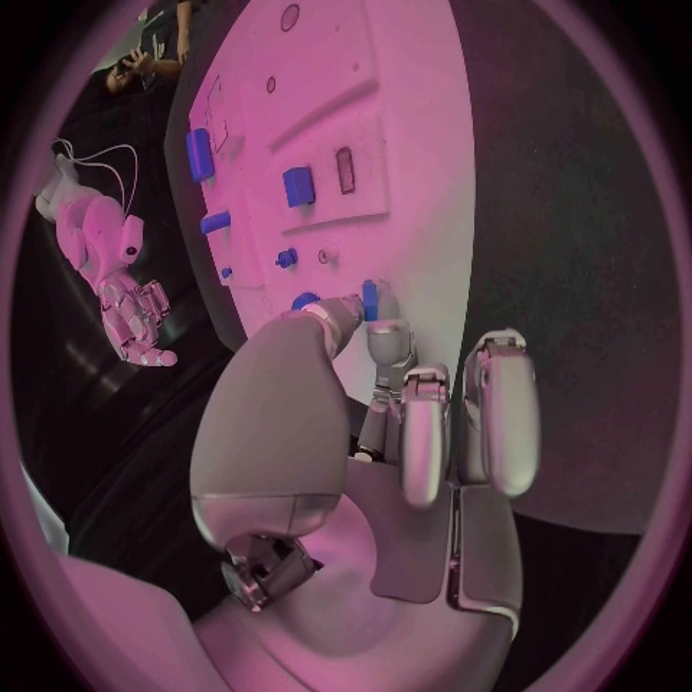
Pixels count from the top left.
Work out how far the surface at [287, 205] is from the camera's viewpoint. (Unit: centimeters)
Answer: around 15.1 cm
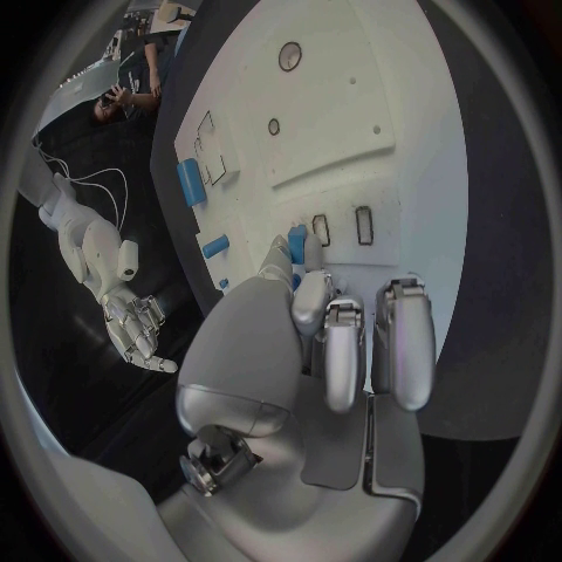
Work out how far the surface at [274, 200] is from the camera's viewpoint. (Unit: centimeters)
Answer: around 15.4 cm
